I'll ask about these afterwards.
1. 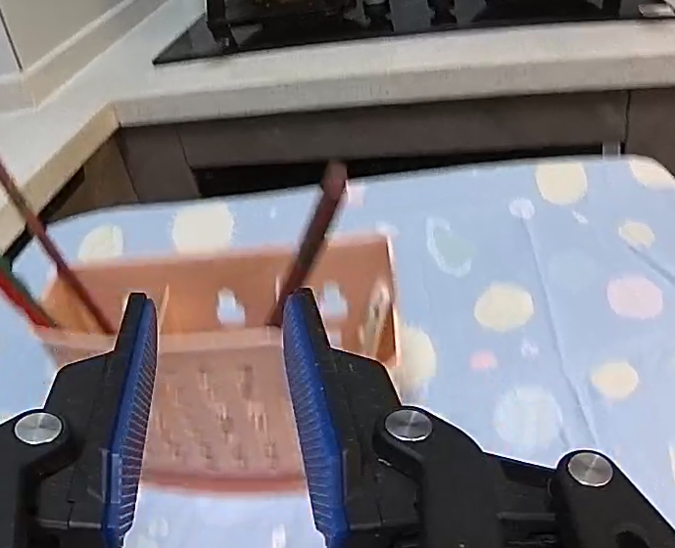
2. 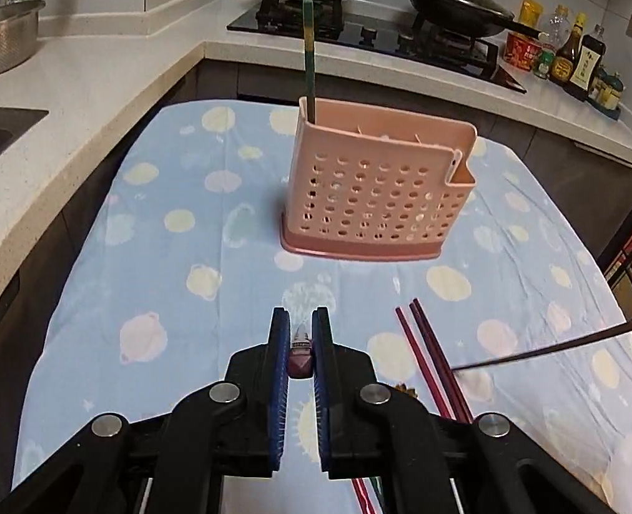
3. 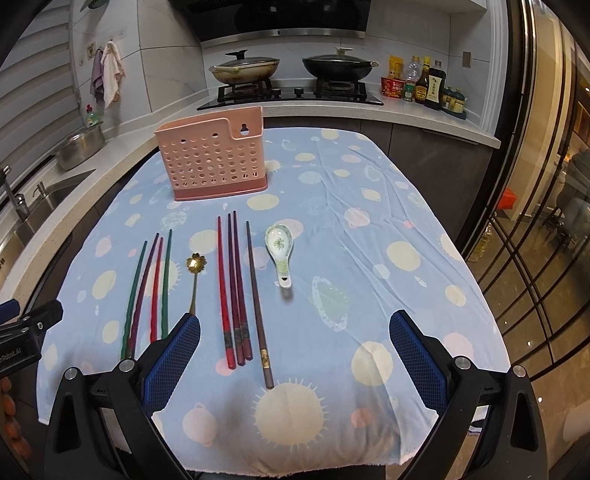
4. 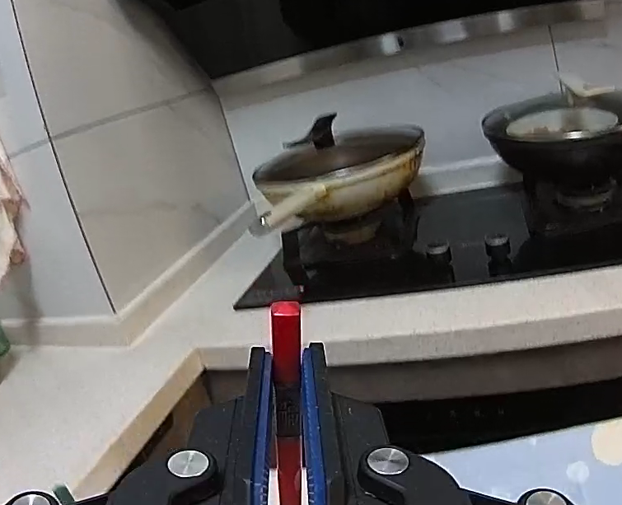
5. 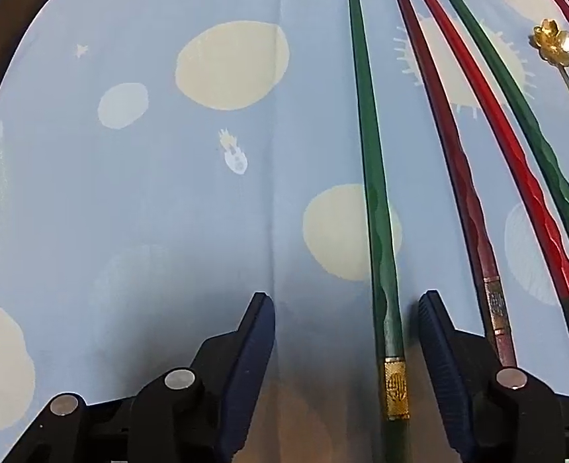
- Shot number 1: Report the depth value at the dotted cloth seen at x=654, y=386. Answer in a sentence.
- The dotted cloth seen at x=654, y=386 sits about 14.7 inches away.
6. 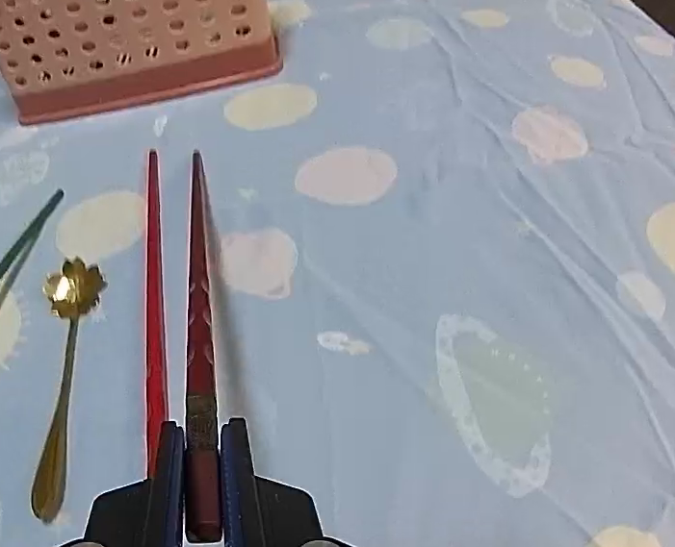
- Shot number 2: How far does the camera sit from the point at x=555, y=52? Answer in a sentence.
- I'd say 38.9 inches.
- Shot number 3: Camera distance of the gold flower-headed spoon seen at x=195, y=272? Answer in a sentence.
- The depth is 11.2 inches.
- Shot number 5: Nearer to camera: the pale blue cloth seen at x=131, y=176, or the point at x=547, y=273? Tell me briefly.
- Looks like the point at x=547, y=273.
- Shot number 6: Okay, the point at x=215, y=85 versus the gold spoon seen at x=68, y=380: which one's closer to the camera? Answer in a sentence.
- It looks like the gold spoon seen at x=68, y=380 is nearer.
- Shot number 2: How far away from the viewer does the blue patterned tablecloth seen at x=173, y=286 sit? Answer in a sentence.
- That's 13.3 inches.
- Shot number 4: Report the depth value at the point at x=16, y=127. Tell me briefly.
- About 27.6 inches.
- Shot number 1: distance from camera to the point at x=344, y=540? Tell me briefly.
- Looks like 2.9 inches.
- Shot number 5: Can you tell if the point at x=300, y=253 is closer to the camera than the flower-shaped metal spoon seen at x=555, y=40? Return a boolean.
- True
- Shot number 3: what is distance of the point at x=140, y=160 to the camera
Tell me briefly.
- About 22.5 inches.
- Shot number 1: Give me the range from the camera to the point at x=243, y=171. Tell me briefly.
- Depth: 32.2 inches.
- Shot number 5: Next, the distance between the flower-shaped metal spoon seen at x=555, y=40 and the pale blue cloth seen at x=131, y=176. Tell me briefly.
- Straight line: 8.4 inches.
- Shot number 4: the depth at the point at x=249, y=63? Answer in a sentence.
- It's about 42.3 inches away.
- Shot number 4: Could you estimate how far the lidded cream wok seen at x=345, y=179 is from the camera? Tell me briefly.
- 31.4 inches or so.
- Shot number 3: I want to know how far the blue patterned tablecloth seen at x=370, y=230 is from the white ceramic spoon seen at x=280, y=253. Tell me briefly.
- About 5.4 inches.
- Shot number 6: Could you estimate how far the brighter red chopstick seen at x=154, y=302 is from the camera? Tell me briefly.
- Approximately 9.4 inches.
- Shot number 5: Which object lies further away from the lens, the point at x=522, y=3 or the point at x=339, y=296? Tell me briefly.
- Probably the point at x=522, y=3.
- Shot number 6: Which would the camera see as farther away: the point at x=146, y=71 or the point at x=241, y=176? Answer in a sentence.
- The point at x=146, y=71 lies farther out.
